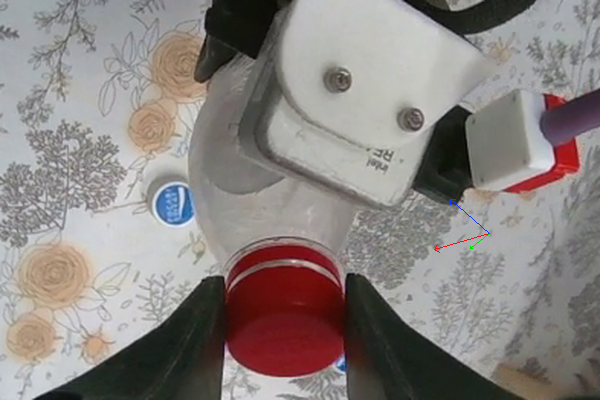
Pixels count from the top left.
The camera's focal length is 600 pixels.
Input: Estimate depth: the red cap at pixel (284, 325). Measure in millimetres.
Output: About 142 mm.
